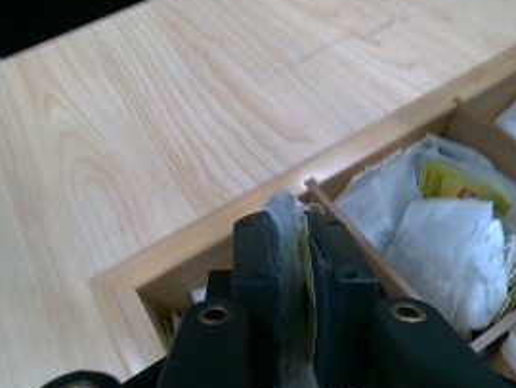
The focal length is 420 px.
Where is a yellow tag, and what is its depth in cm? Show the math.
Pixel: (446, 182)
Edges: (422, 176), (504, 195)
Span in the image = sqrt((504 - 422)^2 + (195 - 176)^2) = 84 px
True span: about 2.9 cm
Depth = focal length * true span / span in the image = 420 * 2.9 / 84 = 14.5 cm
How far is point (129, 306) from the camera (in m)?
0.126
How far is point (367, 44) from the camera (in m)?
0.299
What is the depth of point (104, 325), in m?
0.202
